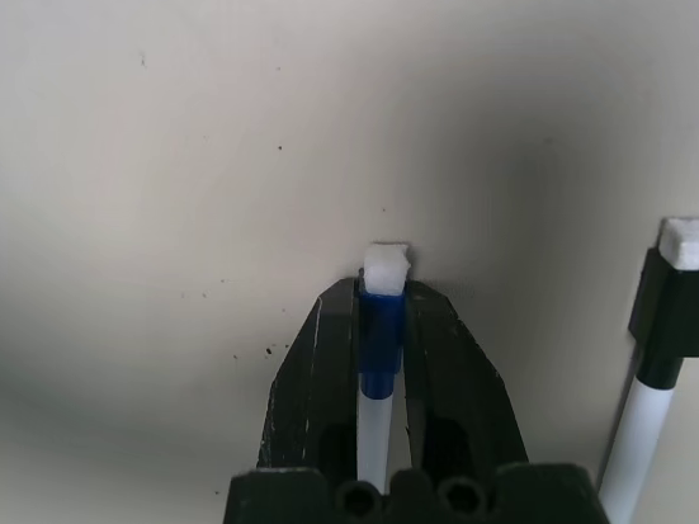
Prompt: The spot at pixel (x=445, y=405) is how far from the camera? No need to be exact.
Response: About 9 centimetres.

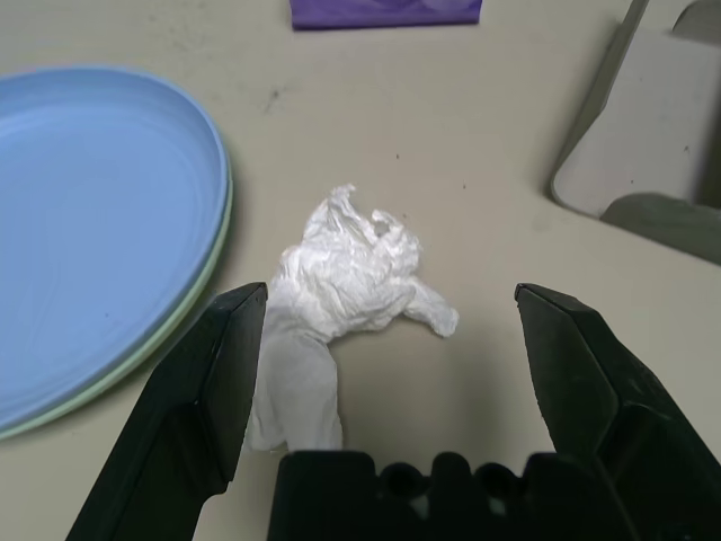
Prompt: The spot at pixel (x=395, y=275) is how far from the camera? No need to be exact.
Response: About 16 centimetres.

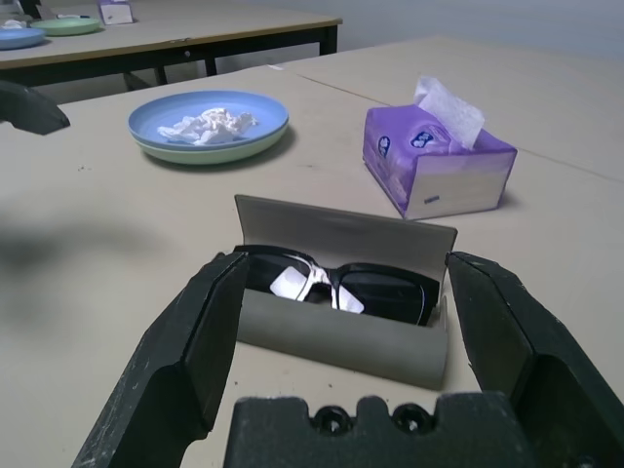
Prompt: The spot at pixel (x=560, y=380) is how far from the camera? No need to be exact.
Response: About 7 centimetres.

